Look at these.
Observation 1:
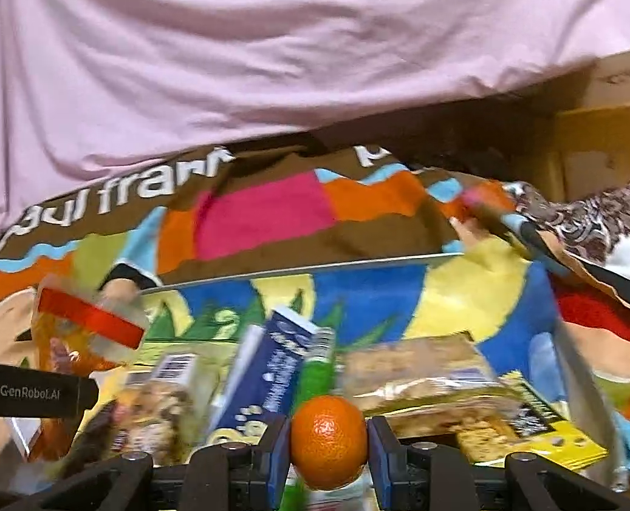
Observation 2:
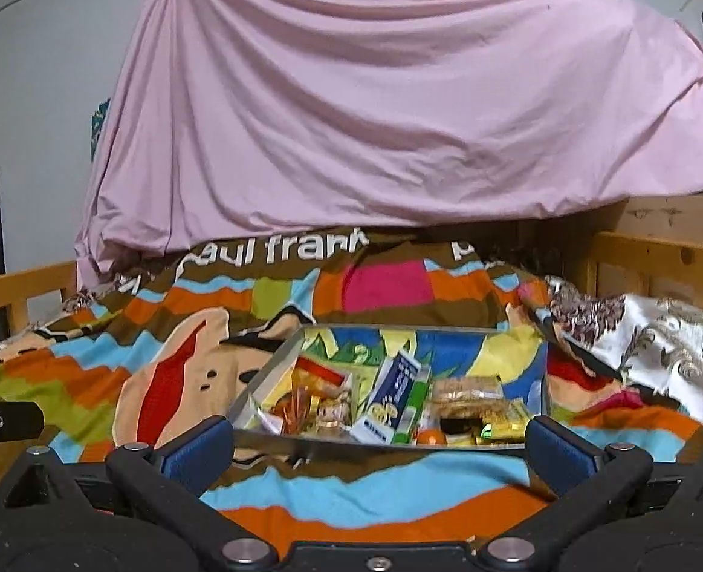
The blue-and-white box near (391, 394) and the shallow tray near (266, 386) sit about 177 millimetres from each other.
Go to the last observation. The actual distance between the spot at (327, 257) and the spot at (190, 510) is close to 723 millimetres.
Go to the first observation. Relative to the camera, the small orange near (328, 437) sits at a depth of 122 millimetres.
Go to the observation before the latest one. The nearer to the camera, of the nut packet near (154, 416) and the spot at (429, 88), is the nut packet near (154, 416).
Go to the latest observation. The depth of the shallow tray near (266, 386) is 570 millimetres.
